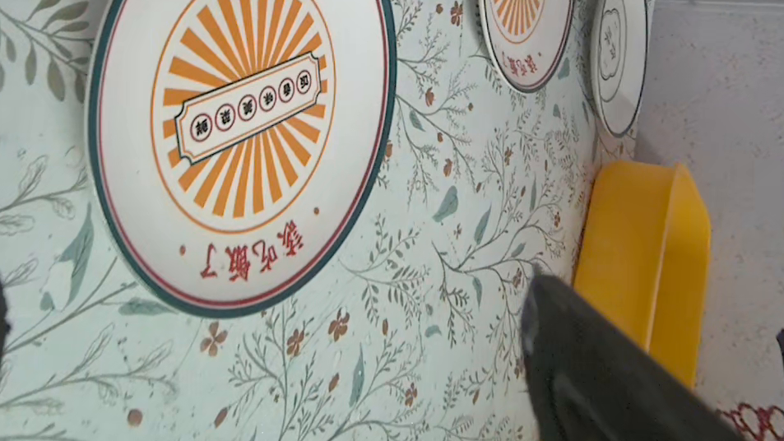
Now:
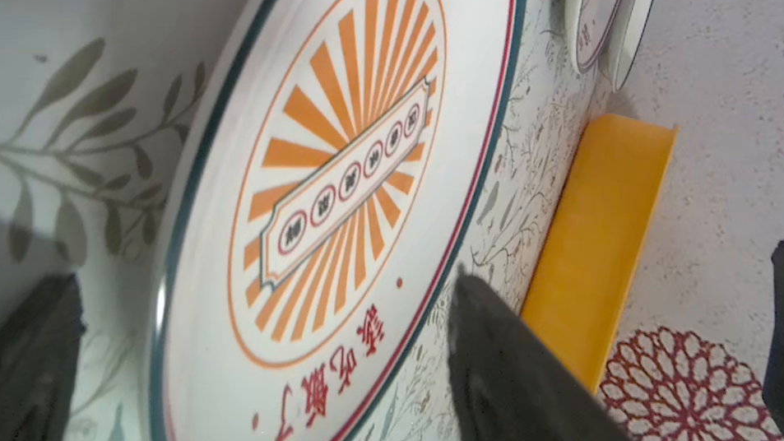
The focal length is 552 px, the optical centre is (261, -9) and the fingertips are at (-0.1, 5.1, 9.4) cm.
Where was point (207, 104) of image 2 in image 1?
[106, 11]
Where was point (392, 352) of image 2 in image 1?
[309, 260]
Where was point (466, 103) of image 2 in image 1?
[358, 82]
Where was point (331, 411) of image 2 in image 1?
[254, 280]
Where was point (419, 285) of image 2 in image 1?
[332, 219]
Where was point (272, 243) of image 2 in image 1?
[185, 128]
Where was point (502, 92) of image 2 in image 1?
[388, 77]
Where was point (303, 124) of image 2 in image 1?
[199, 55]
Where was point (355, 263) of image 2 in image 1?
[268, 179]
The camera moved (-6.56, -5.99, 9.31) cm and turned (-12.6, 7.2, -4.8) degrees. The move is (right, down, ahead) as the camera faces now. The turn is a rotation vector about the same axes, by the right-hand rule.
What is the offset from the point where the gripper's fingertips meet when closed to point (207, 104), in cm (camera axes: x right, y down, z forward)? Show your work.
In image 1: (106, 11)
Lens distortion: small
Corrected for the turn = (106, 11) rotated by (12.6, -7.2, 4.8) degrees = (28, -131)
Shift in y = -131 − 104 = -235 px
Pixels from centre = -131 − (-9) = -122 px
Depth = (focal length × move down − pixels from centre × move ahead) ÷ shift = (552 × (-5.99) − (-122) × 9.31) ÷ (-235) = (-3306.48 − (-1135.82)) ÷ (-235) = -2170.66 ÷ (-235) = 9.2 cm
Right of the camera = (x − centre x) × depth ÷ focal length = (207 − 261) × 9.2 ÷ 552 = -0.9 cm
Down from the camera = (y − centre y) × depth ÷ focal length = (104 − (-9)) × 9.2 ÷ 552 = 1.9 cm
From the fingertips = (right, down, depth) − fingertips = (-0.9, 1.9, 9.2) − (-0.1, 5.1, 9.4) = (-0.8, -3.2, -0.2) cm
Between the fingers? no
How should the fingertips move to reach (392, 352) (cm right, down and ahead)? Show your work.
In image 1: (309, 260)
Lens distortion: small
Corrected for the turn = (309, 260) rotated by (12.6, -7.2, 4.8) degrees = (222, 122)
Shift in y = 122 − 352 = -230 px
Pixels from centre = 122 − (-9) = 131 px
Depth = (focal length × move down − pixels from centre × move ahead) ÷ shift = (552 × (-5.99) − 131 × 9.31) ÷ (-230) = (-3306.48 − 1219.61) ÷ (-230) = -4526.09 ÷ (-230) = 19.7 cm
Right of the camera ≈ 4.8 cm
Down from the camera ≈ 12.1 cm
From the fingertips = (right, down, depth) − fingertips = (4.8, 12.1, 19.7) − (-0.1, 5.1, 9.4) = (4.9, 7.0, 10.3) cm
Between the fingers? no
